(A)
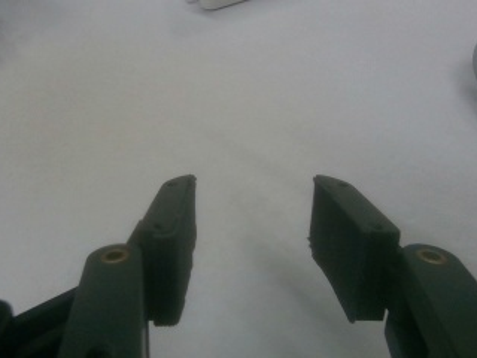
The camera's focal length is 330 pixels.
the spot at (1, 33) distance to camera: 295 millimeters.
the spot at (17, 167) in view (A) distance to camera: 195 millimeters.
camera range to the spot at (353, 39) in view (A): 214 millimeters.
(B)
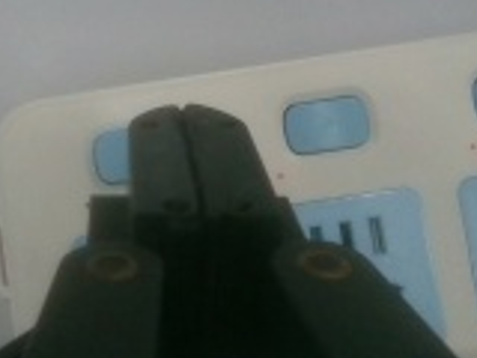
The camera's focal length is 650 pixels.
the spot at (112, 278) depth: 72 millimeters.
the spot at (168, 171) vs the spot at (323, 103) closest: The spot at (168, 171).
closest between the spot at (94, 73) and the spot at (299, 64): The spot at (299, 64).
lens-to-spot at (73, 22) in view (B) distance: 169 millimeters.
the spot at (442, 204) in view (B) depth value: 150 millimeters.
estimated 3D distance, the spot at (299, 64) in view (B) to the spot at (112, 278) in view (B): 88 millimeters.
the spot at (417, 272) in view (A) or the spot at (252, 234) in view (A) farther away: The spot at (252, 234) in view (A).
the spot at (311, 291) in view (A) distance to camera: 133 millimeters.
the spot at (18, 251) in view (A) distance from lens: 162 millimeters.
